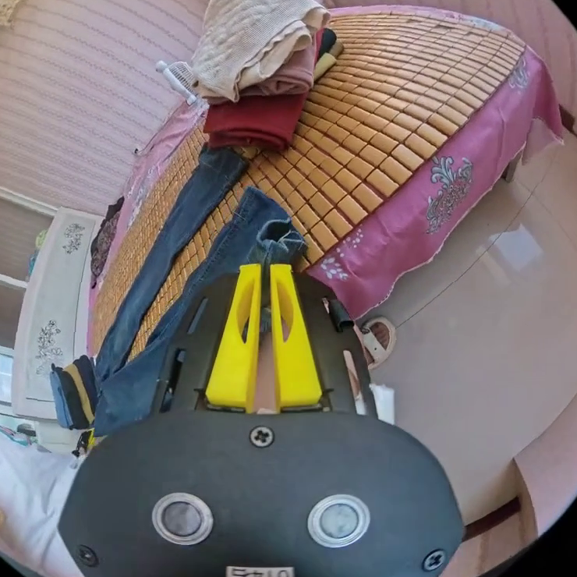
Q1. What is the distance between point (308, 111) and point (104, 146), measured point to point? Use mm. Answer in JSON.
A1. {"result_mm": 2176}

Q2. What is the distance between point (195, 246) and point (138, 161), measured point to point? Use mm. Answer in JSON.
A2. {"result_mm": 1765}

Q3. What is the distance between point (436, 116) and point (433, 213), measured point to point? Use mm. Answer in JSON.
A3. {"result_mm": 141}

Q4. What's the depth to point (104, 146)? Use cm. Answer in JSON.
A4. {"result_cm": 127.1}

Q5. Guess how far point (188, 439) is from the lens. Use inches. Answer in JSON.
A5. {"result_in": 1.8}

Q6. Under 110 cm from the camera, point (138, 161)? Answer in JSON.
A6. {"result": false}

